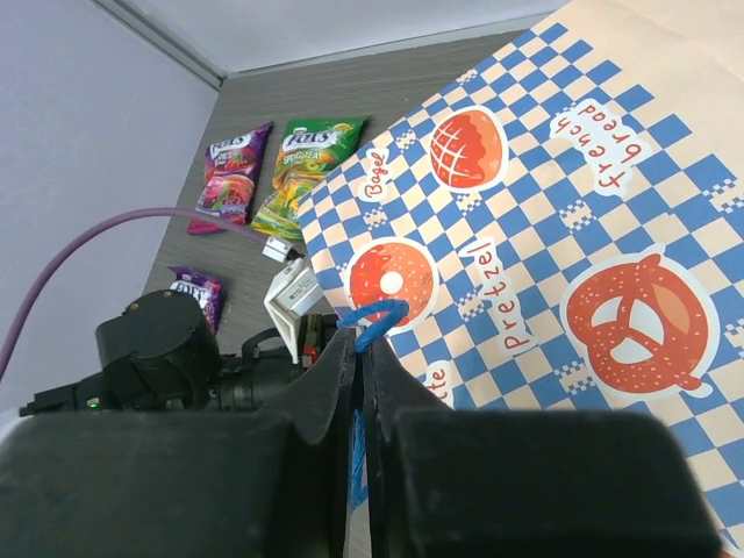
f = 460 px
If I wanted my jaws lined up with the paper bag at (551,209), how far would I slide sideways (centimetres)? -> 8.6 cm to the right.
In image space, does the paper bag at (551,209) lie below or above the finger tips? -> Above.
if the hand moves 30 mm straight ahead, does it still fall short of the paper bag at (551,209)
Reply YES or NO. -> YES.
